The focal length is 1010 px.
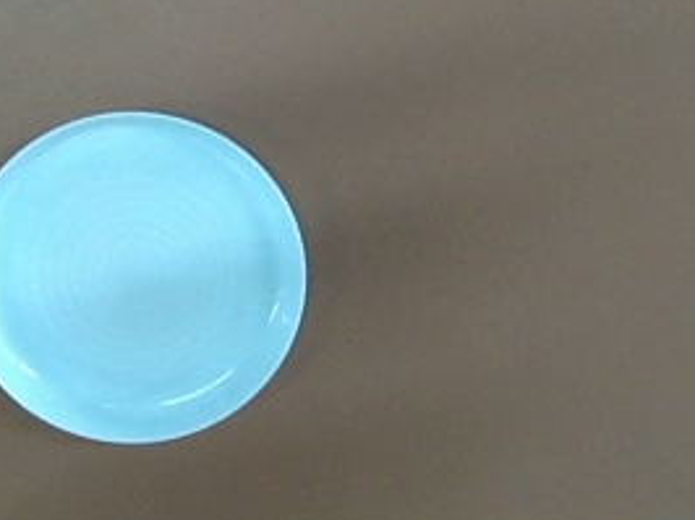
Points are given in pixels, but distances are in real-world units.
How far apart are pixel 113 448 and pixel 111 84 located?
0.682 ft

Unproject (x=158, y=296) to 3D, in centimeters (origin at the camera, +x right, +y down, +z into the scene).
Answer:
(-10.6, 2.0, 55.4)

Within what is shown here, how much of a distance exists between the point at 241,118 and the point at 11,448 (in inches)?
9.00

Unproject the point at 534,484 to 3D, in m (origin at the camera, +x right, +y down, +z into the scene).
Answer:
(0.113, 0.138, 0.635)

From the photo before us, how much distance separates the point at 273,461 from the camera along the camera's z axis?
1.957 ft

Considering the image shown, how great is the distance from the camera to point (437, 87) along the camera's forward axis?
55.8 centimetres

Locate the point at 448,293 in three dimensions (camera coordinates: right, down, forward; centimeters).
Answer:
(5.6, 1.9, 59.1)

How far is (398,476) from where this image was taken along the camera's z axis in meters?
0.615

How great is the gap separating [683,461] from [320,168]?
298 millimetres

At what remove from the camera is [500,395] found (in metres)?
0.615

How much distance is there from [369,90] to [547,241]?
0.452 ft

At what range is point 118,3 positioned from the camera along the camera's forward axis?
512 mm

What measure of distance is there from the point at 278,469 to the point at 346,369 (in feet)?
0.238

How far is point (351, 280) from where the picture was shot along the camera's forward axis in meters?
0.578

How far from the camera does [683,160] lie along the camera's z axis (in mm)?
599

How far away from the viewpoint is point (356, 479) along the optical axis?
2.003 feet

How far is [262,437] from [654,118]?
0.945ft

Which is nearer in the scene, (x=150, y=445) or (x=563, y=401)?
(x=150, y=445)

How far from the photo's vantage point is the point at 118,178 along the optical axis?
533 mm
